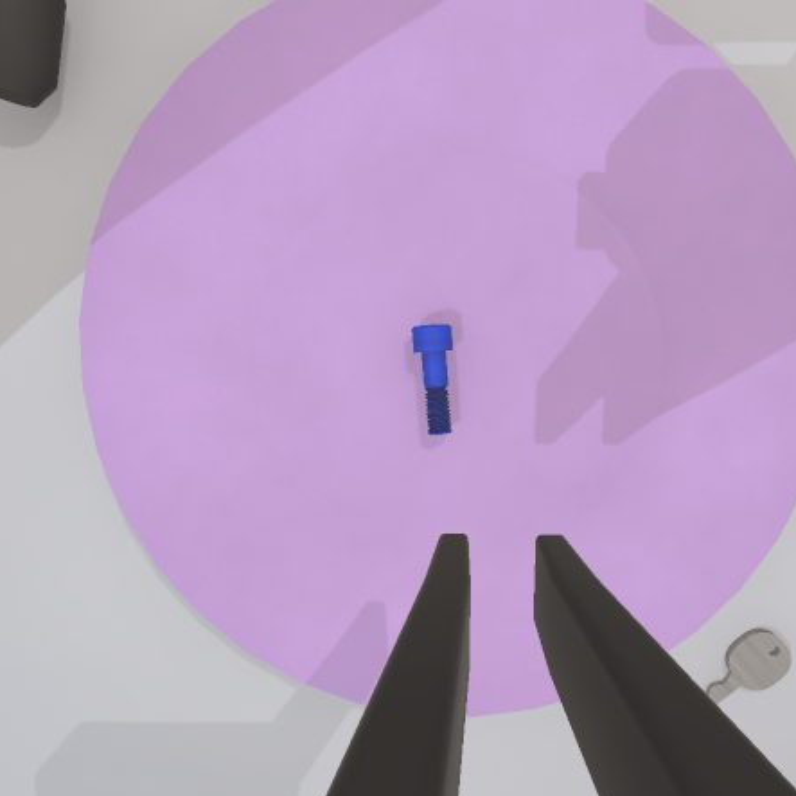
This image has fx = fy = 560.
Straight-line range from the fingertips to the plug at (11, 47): 191 millimetres.
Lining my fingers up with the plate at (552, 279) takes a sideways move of 21 millimetres right.
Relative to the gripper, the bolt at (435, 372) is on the left.
